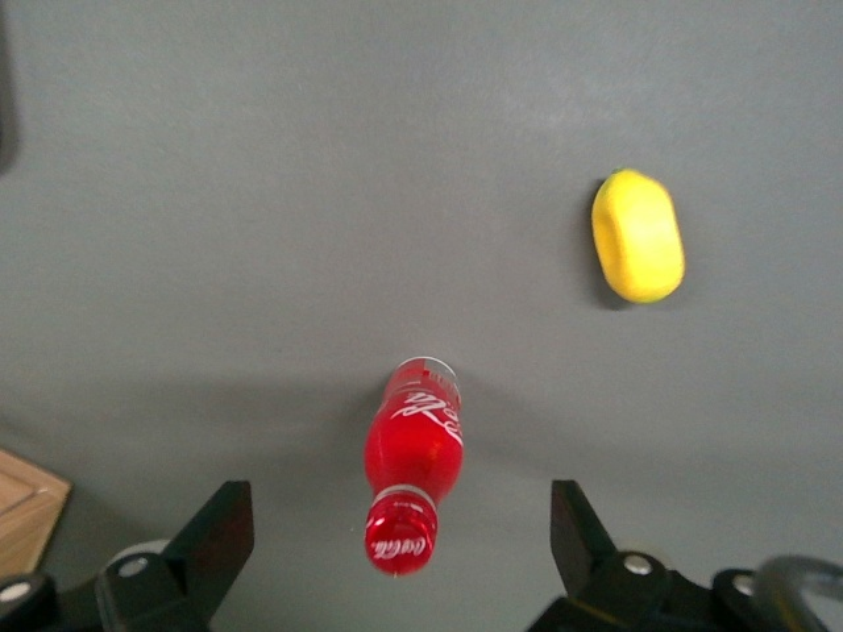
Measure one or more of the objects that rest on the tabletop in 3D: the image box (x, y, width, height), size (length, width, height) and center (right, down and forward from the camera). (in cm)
1. red coca-cola bottle: [365, 357, 97, 218]; [4.3, 3.0, 19.9]; [-0.1, 5.4, 26.2] cm
2. yellow mango: [591, 169, 94, 134]; [8.1, 4.4, 4.5]; [13.2, -5.1, 32.1] cm

